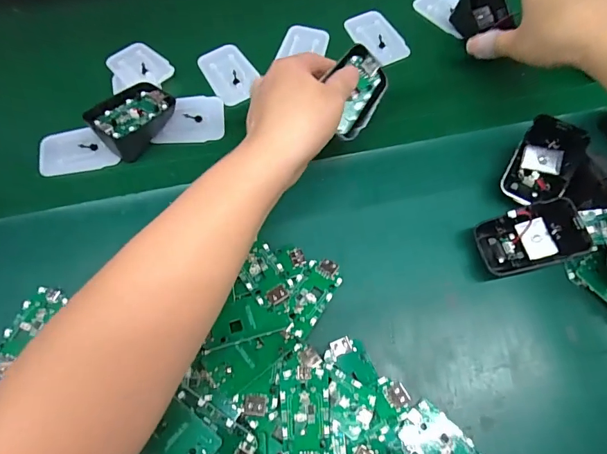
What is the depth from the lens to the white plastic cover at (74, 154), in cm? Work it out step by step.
Edges: (38, 170), (120, 157)
Actual span across the view ~ 7.3 cm
Span in pixels = sqrt((120 - 38)**2 + (170 - 157)**2) = 83 px
Focal length ~ 400 px
Depth = focal length * actual span / span in pixels = 400 * 7.3 / 83 = 35.2 cm
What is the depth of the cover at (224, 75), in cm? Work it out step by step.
Edges: (215, 48), (247, 99)
Actual span across the view ~ 5.8 cm
Span in pixels = sqrt((247 - 215)**2 + (99 - 48)**2) = 60 px
Depth = focal length * actual span / span in pixels = 400 * 5.8 / 60 = 38.7 cm
